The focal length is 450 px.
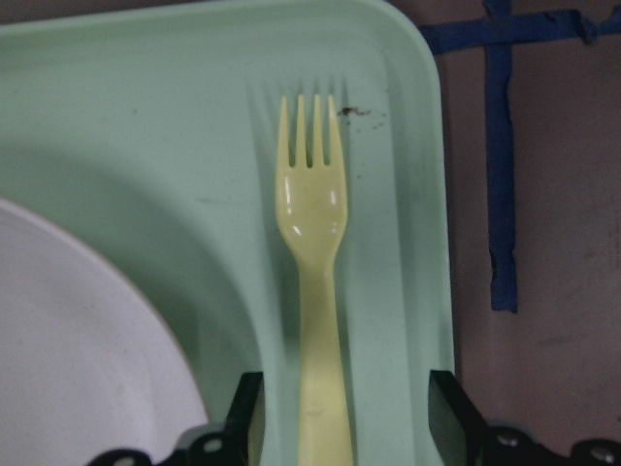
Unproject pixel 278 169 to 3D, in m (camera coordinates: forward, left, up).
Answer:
(0.160, 0.012, 0.023)

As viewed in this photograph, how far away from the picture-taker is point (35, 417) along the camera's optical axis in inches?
6.72

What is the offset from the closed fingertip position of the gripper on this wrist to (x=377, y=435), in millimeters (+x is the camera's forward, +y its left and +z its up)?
(20, -14, -23)

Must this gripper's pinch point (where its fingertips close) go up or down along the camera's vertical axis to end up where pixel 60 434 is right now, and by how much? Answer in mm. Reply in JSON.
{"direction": "down", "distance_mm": 19}

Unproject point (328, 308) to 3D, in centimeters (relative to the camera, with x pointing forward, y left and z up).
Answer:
(16.8, -0.6, -2.8)

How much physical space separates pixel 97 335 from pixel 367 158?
11.9 cm

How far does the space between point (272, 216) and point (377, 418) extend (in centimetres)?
9.1

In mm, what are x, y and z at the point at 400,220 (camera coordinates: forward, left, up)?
(167, -33, 5)

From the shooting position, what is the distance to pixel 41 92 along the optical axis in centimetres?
15.5

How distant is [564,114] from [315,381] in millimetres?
135

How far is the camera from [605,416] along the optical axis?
18.4 cm

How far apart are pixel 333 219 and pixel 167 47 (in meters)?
0.083

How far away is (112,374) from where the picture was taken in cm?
16.9

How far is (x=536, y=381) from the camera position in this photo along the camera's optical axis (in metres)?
0.180

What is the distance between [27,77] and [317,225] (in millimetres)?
112

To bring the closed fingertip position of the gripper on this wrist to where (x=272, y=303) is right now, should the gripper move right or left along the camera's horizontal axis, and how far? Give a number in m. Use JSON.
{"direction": "left", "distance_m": 0.027}

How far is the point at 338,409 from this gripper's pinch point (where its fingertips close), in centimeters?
1.9

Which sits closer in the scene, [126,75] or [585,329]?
[126,75]

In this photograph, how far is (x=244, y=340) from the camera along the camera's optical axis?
6.78 inches

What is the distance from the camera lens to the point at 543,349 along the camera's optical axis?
0.582 feet

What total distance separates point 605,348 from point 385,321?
0.294ft

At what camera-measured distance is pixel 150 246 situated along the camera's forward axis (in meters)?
0.165

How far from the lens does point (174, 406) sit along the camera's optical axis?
6.61 inches
